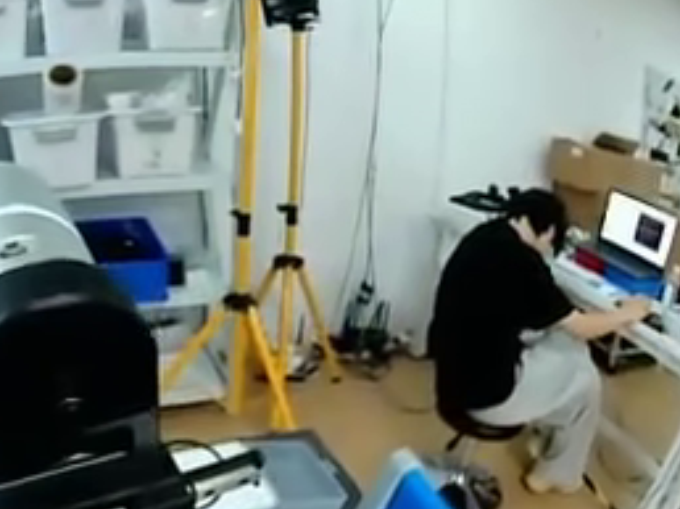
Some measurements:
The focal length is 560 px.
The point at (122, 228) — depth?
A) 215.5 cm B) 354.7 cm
A
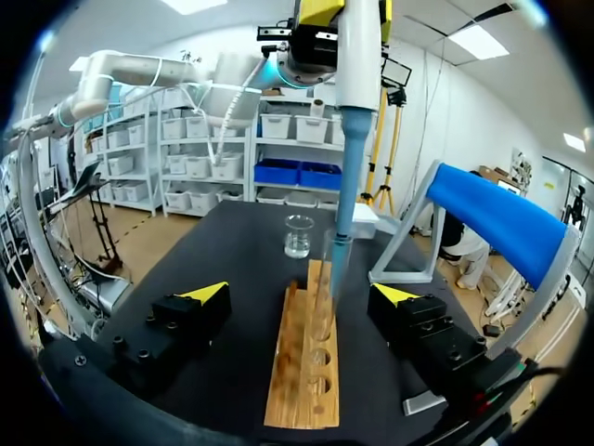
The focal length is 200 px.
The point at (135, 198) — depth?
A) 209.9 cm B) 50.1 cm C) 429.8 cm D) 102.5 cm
A
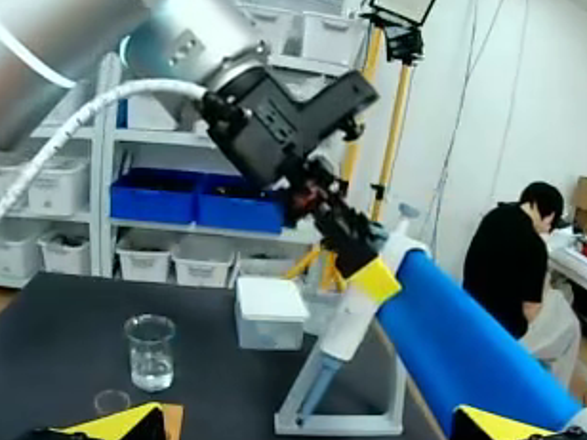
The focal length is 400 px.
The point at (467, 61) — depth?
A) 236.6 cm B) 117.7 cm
A
